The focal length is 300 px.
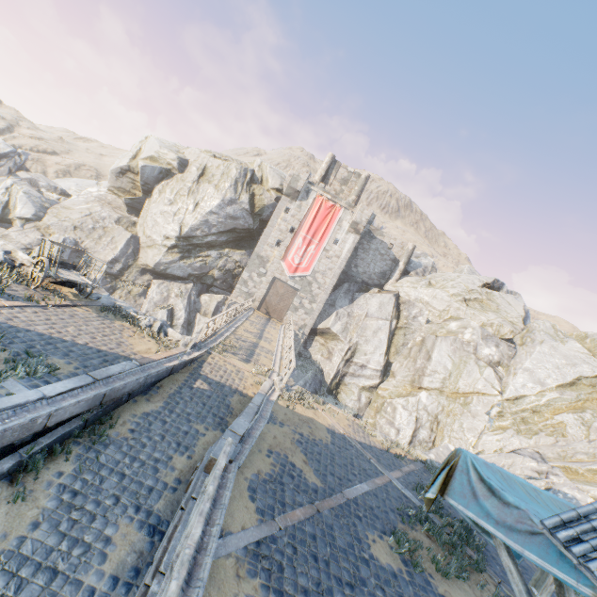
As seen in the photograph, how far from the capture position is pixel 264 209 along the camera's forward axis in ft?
108

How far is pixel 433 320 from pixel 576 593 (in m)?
23.0

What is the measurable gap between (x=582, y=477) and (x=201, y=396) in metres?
19.4

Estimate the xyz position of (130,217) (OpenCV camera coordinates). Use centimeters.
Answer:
(-1867, -909, 3356)

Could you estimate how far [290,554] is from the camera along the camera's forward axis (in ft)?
18.9

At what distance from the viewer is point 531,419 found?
2058cm

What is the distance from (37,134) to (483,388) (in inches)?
3026

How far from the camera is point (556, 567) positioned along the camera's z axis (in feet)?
13.5

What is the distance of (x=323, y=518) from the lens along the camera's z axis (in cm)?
714

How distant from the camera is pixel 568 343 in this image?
23039 mm

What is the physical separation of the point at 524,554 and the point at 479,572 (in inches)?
211

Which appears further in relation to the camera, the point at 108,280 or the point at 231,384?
the point at 108,280

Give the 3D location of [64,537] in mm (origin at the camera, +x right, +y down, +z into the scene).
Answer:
(-4247, 4330, 5492)

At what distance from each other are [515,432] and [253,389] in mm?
18622

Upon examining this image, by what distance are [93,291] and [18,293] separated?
10.3 feet

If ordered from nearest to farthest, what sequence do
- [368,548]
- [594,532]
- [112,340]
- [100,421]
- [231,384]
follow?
[594,532] < [368,548] < [100,421] < [112,340] < [231,384]

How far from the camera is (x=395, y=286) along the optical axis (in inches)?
1331

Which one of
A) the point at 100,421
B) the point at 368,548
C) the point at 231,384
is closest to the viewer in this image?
the point at 368,548

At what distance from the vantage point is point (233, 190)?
103 ft

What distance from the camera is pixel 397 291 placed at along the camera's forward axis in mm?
33460

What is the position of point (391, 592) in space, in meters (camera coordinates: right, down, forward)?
(1.87, 5.93, 6.08)

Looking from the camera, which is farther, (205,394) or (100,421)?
(205,394)

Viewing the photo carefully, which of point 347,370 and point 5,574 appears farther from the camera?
point 347,370
